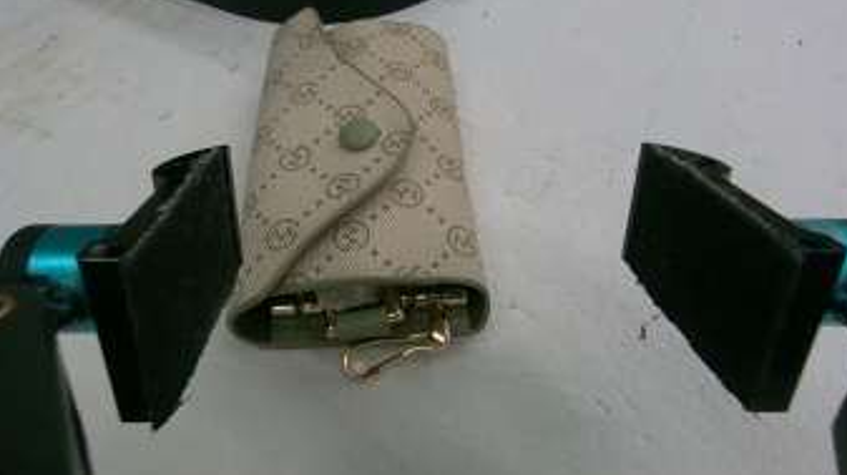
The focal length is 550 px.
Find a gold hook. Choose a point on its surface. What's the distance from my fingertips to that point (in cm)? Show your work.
Where the fingertips would meet: at (431, 240), depth ≈ 11.2 cm
Gold hook: at (431, 340), depth ≈ 13.4 cm
Ahead = object depth - fingertip depth = 13.4 - 11.2 = 2.2 cm
Right of the fingertips ≈ 0.2 cm
Down from the fingertips ≈ 2.6 cm
Straight-line distance = √(ahead² + right² + down²) = √(2.2² + 0.2² + 2.6²) = 3.4 cm
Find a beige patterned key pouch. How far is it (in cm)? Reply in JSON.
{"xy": [360, 277], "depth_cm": 12.3}
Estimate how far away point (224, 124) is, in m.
0.19
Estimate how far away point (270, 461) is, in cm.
12.2
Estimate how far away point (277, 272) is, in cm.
12.0
